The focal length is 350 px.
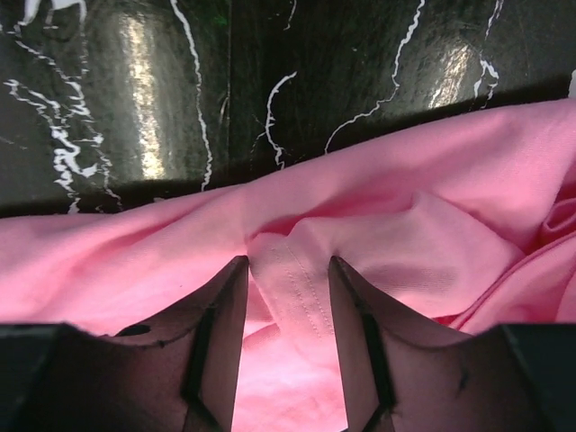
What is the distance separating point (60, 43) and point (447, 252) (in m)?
0.147

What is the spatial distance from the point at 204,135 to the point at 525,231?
131mm

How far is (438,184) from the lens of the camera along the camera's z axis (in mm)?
125

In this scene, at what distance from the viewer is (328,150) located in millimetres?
136

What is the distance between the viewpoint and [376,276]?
13.3cm

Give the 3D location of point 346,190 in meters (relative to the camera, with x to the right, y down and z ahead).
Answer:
(0.020, -0.011, 0.129)

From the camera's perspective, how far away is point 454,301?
135 mm

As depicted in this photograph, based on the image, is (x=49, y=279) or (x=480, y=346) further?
(x=49, y=279)

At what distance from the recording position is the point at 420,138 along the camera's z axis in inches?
4.88

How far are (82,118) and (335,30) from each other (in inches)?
3.67

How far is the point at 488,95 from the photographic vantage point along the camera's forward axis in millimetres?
126

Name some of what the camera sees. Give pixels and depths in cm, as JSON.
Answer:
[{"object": "pink shirt", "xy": [296, 296], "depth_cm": 14.2}]

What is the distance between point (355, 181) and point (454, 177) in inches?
1.37

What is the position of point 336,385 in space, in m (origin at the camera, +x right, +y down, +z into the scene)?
(0.025, 0.093, 0.196)

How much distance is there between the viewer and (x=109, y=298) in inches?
5.85

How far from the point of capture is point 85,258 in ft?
0.461

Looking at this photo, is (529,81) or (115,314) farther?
(115,314)

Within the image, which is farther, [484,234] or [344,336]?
[484,234]
